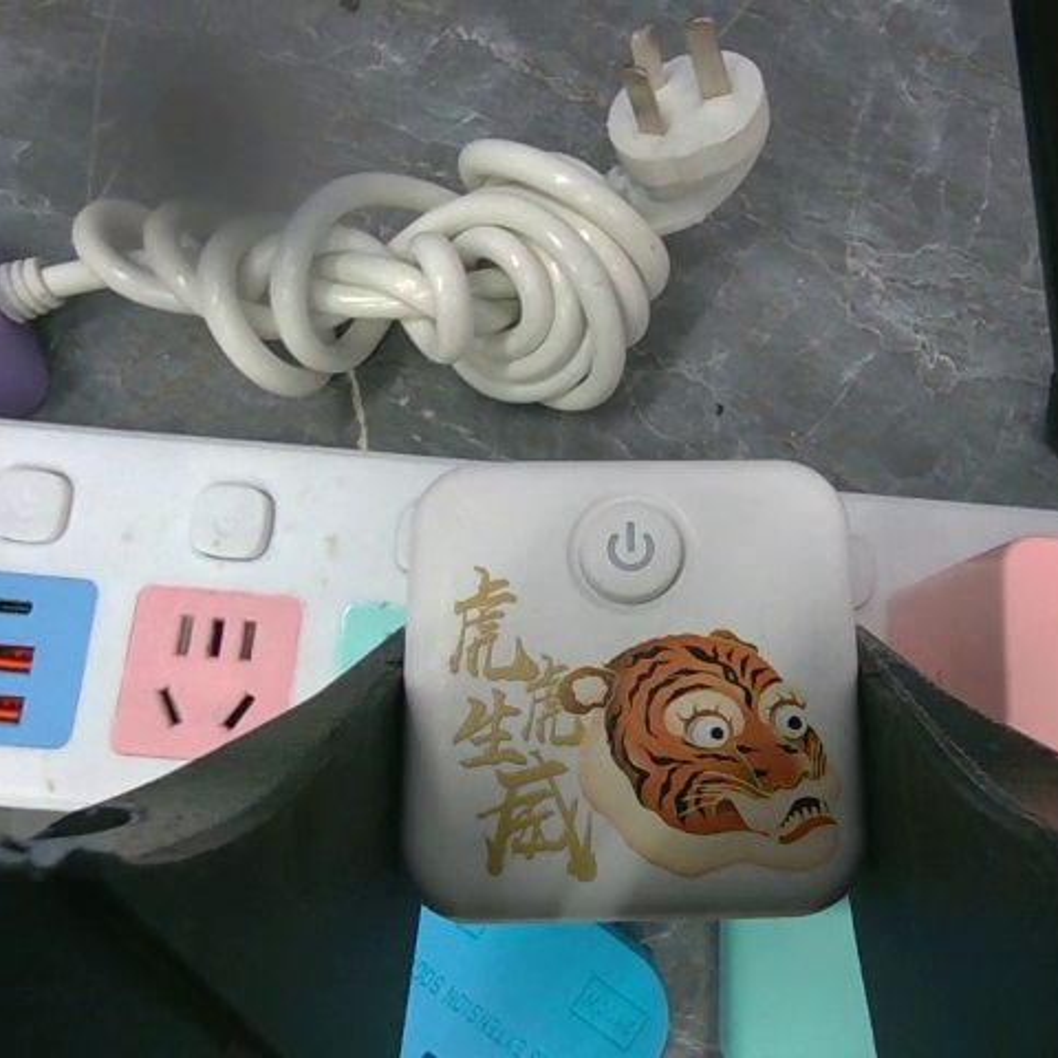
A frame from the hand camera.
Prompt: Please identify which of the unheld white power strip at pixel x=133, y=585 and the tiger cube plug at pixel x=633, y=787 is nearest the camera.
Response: tiger cube plug

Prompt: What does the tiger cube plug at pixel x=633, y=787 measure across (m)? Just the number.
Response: 0.053

